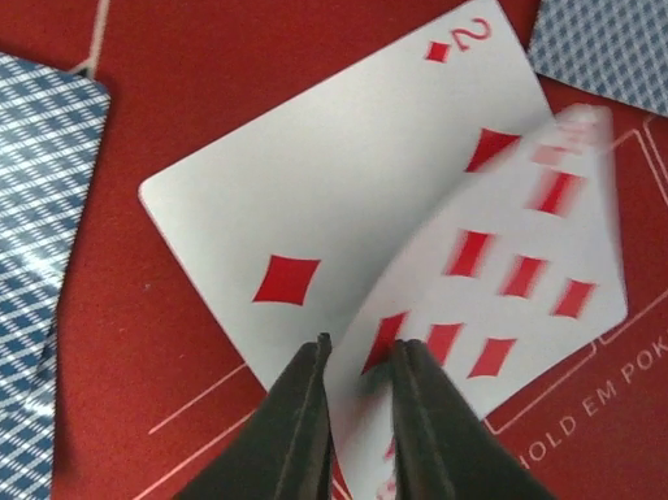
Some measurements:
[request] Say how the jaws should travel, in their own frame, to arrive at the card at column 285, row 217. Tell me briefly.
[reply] 0.016 m left, 0.021 m up and 0.019 m forward in the hand's frame.
